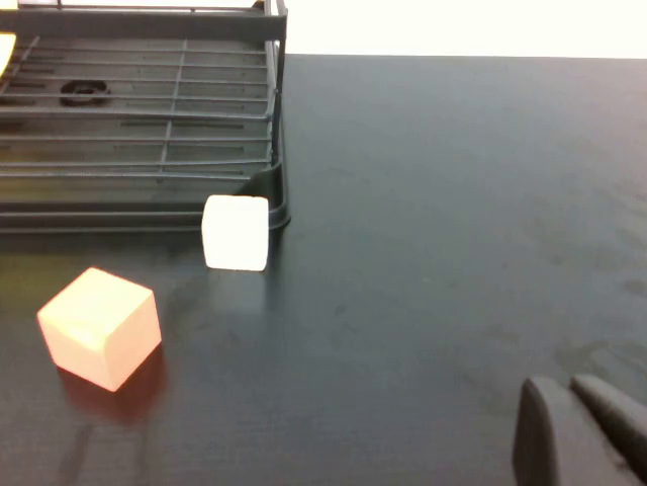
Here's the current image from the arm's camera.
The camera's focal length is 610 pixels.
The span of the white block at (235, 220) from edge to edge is 4cm.
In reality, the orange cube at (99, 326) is 5cm wide.
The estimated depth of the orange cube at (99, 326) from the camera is 28cm.
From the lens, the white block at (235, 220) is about 36cm away.
